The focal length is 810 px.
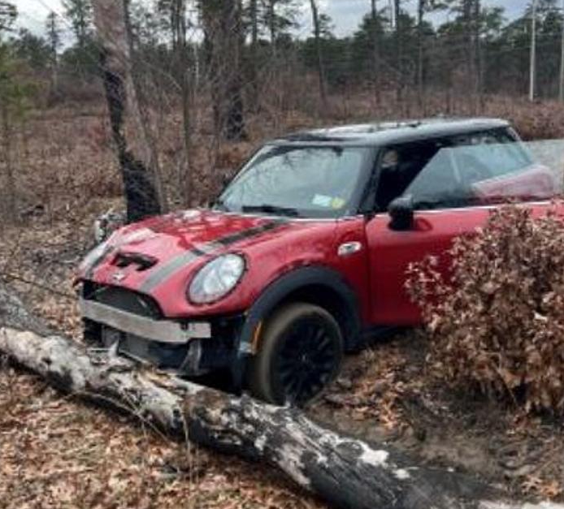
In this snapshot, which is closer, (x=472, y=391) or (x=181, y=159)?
(x=472, y=391)

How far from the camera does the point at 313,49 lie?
43322mm

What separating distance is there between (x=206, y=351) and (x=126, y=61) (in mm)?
5583

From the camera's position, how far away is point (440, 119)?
7285 mm

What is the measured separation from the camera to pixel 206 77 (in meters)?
9.84

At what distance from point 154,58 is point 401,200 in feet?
16.7

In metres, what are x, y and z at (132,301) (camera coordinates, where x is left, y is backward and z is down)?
(1.01, -5.58, 0.32)

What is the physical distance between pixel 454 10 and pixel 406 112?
63.2 ft

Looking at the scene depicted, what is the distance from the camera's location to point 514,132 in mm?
7396

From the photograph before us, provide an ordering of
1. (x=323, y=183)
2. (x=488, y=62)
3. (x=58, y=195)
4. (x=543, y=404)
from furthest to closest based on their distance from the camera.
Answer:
1. (x=488, y=62)
2. (x=58, y=195)
3. (x=323, y=183)
4. (x=543, y=404)

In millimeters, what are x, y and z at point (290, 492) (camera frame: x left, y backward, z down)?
(-49, -4667, 1374)

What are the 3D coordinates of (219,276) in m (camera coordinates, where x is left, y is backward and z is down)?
(0.40, -5.31, 0.14)

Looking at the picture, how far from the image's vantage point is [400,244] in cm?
606

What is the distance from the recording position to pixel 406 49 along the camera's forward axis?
44.3 meters

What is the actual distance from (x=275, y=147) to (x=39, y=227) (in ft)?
22.9

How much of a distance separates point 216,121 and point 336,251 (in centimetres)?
508

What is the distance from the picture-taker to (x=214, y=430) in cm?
489

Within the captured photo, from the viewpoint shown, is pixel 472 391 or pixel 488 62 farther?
pixel 488 62

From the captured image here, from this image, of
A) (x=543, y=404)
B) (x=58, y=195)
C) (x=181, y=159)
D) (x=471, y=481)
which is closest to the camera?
(x=471, y=481)

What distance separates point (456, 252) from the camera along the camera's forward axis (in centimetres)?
588

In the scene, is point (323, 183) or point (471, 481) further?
point (323, 183)

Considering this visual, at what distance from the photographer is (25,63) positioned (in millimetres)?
15995

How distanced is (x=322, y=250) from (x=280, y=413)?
1.38m
